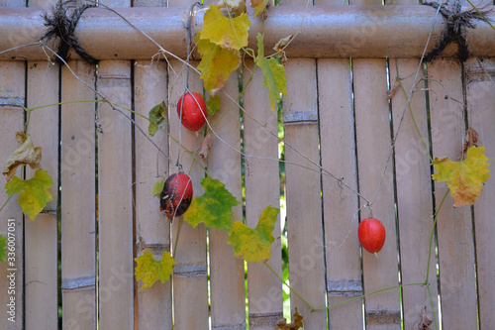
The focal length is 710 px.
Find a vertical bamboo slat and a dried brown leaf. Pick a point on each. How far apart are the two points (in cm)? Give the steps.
Vertical bamboo slat: pixel (303, 192), depth: about 106.0 cm
Dried brown leaf: pixel (206, 149), depth: about 104.5 cm
Offset in the image plane: about 15.8 cm
Depth offset = 106.0 - 104.5 = 1.5 cm
Total distance = sqrt(offset in the image plane^2 + depth offset^2) = sqrt(15.8^2 + 1.5^2) = 15.9 cm
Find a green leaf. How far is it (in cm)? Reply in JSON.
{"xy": [271, 73], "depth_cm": 96.4}
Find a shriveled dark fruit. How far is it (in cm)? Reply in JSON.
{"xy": [176, 195], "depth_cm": 99.1}
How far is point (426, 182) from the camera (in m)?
1.06
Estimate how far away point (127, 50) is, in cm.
105.4
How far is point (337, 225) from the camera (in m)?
1.06
